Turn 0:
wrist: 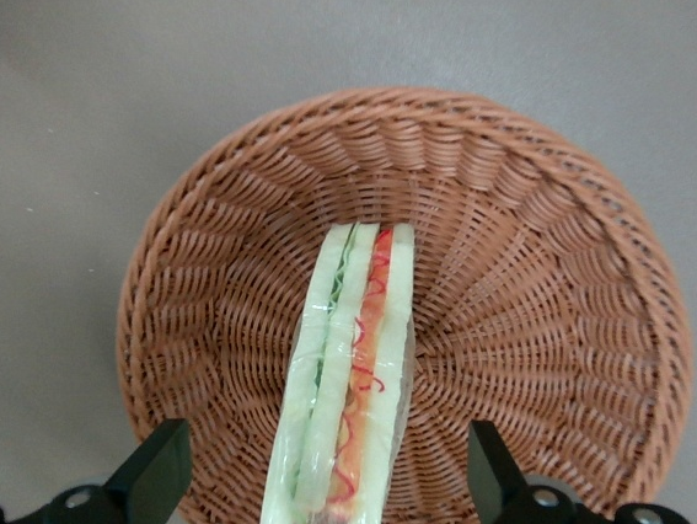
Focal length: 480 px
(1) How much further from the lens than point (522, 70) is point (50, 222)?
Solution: That's about 5.7 cm.
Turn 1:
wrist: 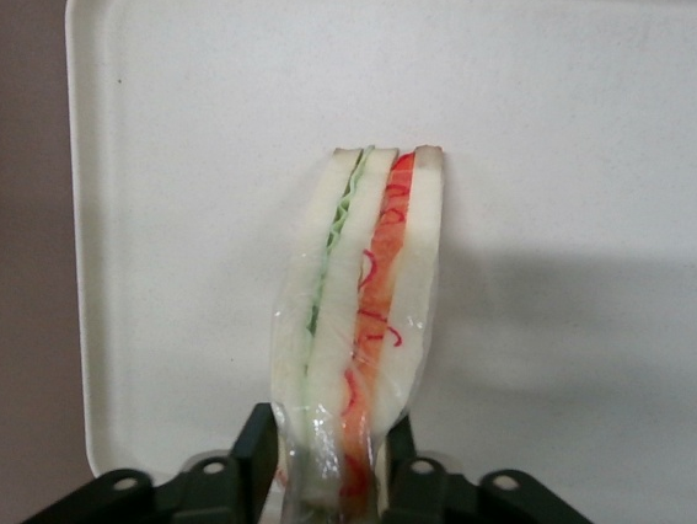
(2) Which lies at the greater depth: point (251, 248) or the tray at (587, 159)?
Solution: The more distant is point (251, 248).
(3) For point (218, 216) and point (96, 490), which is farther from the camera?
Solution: Looks like point (218, 216).
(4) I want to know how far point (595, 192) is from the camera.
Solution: Its depth is about 18.9 cm.
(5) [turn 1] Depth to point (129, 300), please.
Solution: The camera is 23.7 cm from point (129, 300).
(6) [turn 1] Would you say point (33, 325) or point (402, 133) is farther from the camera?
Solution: That would be point (33, 325).
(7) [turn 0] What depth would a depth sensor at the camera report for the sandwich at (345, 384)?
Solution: Close to 20.3 cm.
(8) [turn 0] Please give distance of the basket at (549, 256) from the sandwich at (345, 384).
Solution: My estimate is 13.9 cm.
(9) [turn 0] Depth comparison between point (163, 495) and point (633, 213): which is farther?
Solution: Point (633, 213) is farther.
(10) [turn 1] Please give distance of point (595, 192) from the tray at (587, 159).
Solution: Roughly 1.4 cm.
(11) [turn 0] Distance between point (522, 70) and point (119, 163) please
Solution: Around 23.9 cm, point to point.
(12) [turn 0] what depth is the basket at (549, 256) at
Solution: Around 26.1 cm.
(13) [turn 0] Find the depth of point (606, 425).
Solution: It's roughly 25.1 cm from the lens.
